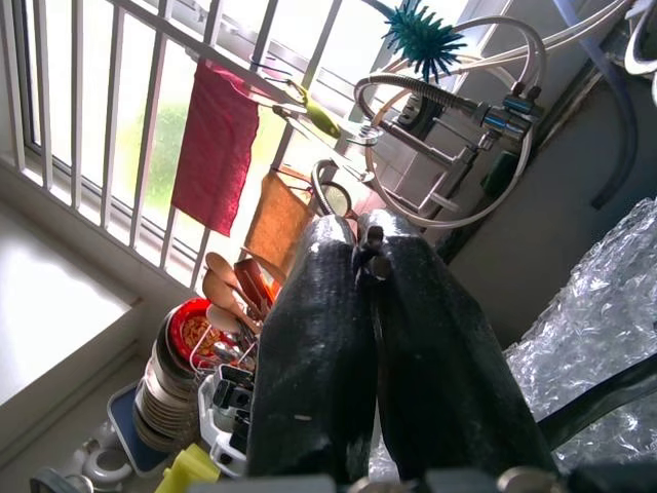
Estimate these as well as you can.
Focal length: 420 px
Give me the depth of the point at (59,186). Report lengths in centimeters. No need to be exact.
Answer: 126 cm
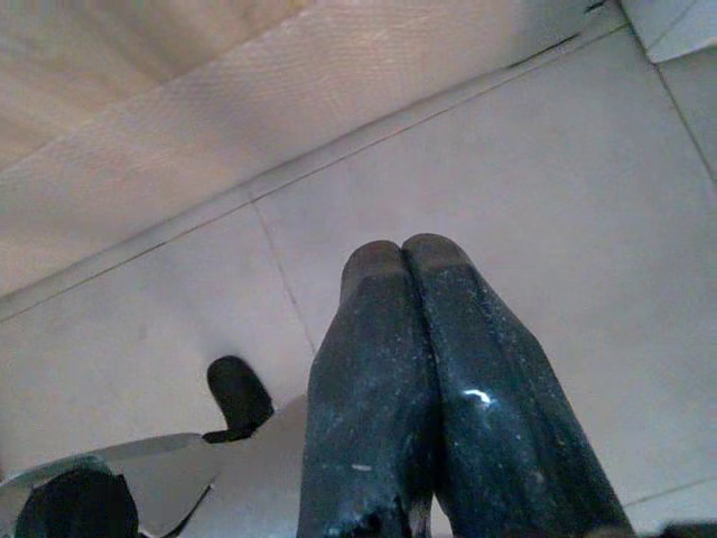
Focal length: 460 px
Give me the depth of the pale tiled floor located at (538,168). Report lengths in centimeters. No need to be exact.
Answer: 60 cm
